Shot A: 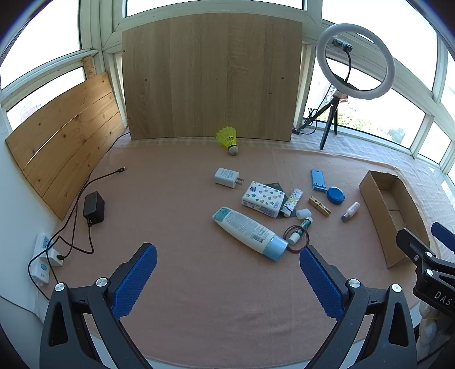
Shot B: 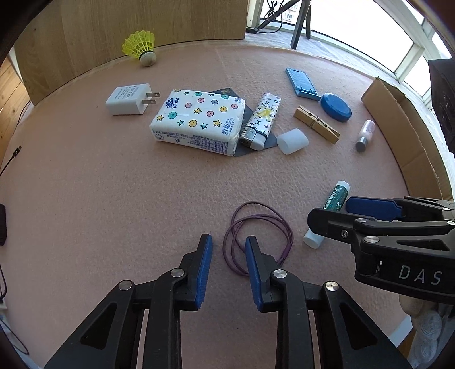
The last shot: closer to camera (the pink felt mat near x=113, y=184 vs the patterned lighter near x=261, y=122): The pink felt mat.
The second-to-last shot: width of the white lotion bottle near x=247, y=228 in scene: 47 mm.
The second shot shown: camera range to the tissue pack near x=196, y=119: 138 mm.
